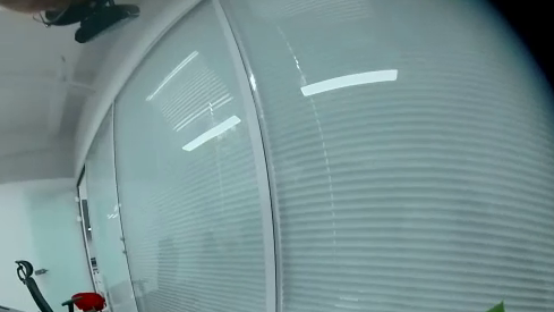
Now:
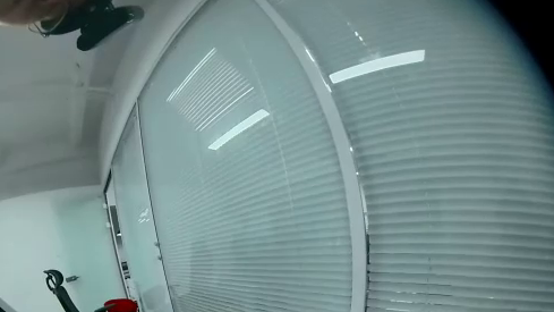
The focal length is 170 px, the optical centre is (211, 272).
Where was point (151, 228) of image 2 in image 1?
[118, 224]
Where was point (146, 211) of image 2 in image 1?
[116, 207]
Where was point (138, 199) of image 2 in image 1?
[110, 194]
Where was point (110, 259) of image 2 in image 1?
[79, 252]
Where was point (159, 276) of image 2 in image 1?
[124, 271]
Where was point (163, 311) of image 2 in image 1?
[129, 306]
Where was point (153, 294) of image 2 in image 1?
[120, 289]
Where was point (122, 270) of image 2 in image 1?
[91, 265]
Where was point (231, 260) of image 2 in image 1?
[180, 253]
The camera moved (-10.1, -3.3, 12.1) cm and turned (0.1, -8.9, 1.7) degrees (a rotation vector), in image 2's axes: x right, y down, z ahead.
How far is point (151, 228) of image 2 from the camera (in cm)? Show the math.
Match in image 1: (118, 224)
Lens distortion: too large to triangulate
Estimated depth ~ 114.4 cm
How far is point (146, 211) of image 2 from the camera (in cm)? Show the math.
Match in image 1: (116, 207)
Lens distortion: too large to triangulate
Estimated depth ~ 113.9 cm
